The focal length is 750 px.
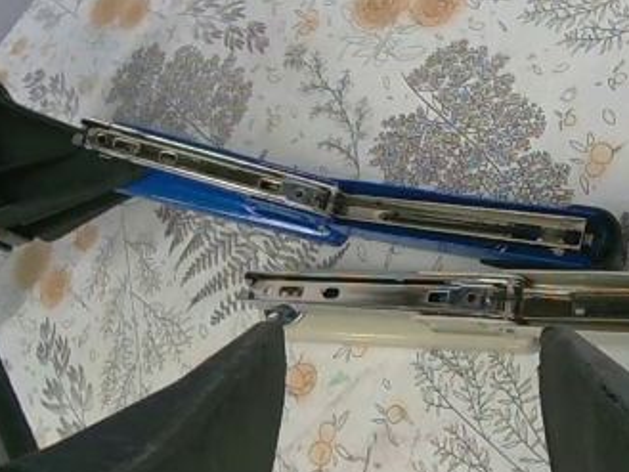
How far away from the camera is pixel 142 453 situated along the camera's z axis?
0.278 ft

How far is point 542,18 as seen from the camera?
359 mm

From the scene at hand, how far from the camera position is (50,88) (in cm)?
62.9

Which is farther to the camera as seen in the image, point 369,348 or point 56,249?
point 56,249

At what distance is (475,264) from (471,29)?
0.132 metres

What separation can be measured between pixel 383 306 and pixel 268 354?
16.3 cm

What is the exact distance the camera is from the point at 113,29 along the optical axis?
60.5 cm

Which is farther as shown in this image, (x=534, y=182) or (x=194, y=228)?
(x=194, y=228)

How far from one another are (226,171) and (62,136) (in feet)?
0.304

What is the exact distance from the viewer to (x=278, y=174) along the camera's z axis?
36.6 centimetres

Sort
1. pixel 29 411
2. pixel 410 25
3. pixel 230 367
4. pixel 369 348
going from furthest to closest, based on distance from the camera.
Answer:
pixel 29 411
pixel 410 25
pixel 369 348
pixel 230 367

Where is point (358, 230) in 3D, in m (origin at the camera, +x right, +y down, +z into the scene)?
(0.021, -0.003, 0.356)

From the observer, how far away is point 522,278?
0.876ft

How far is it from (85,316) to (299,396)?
18.5 centimetres

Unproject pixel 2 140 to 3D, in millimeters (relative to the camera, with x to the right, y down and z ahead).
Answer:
(-158, -49, 406)

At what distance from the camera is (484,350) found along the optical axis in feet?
1.021

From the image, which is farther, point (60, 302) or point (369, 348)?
point (60, 302)

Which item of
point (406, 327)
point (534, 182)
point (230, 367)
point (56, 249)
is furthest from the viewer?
point (56, 249)

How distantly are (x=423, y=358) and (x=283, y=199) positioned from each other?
0.328 feet

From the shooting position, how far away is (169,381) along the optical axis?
1.383 ft

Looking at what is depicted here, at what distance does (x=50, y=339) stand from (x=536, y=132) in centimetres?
33.6

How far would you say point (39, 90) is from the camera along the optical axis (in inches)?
25.08

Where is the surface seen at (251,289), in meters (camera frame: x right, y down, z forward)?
(-0.027, 0.024, 0.339)
